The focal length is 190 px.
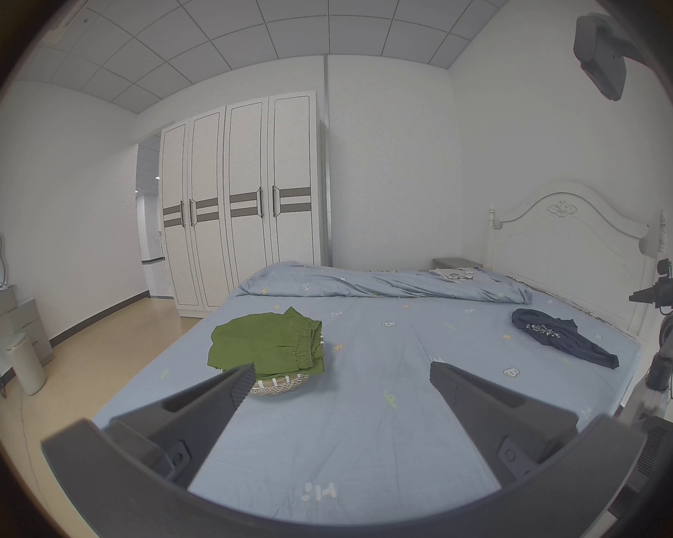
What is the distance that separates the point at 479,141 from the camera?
136.6 centimetres

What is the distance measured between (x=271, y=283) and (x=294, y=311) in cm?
54.1

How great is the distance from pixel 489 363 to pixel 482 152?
1978 millimetres

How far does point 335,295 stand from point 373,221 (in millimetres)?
1211

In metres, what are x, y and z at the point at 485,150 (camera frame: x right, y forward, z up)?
(1.421, 1.311, 1.143)

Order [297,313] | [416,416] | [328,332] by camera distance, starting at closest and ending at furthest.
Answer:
[416,416]
[297,313]
[328,332]

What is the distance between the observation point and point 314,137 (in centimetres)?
127.9

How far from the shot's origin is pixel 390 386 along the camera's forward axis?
39.5cm

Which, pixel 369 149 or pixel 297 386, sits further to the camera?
pixel 369 149

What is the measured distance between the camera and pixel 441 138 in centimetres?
169.7

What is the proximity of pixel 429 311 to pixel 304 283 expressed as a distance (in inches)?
26.04

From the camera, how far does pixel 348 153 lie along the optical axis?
5.843 feet

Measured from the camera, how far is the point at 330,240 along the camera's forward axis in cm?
195.5

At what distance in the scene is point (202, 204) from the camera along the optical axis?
138.1cm

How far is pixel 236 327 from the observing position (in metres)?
0.449

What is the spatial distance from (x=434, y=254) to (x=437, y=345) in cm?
171.2

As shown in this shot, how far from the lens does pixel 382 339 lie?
0.596 metres

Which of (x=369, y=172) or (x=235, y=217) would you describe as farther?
(x=369, y=172)

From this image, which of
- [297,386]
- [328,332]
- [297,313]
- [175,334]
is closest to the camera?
[297,386]

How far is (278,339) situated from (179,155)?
6.513ft

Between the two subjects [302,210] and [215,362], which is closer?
[215,362]

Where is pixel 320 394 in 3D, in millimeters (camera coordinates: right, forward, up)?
(-36, 383, -288)

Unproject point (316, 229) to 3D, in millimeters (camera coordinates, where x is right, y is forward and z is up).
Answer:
(-156, 1449, 308)
